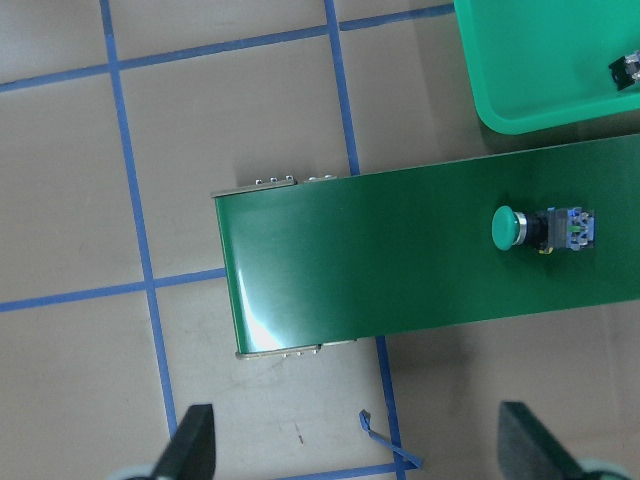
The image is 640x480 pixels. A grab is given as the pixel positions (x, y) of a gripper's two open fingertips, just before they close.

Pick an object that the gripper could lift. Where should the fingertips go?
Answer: [[538, 264], [540, 197]]

